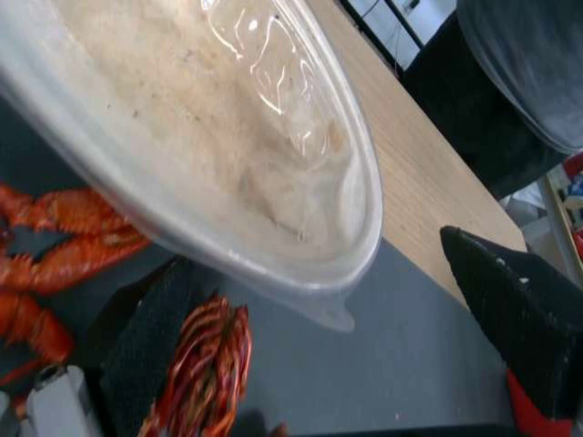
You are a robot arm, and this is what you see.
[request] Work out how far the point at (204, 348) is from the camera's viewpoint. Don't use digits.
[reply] One hundred thirty-nine millimetres.
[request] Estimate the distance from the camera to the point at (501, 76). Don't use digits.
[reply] Six hundred millimetres.
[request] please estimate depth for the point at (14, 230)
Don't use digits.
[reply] One hundred fourteen millimetres.
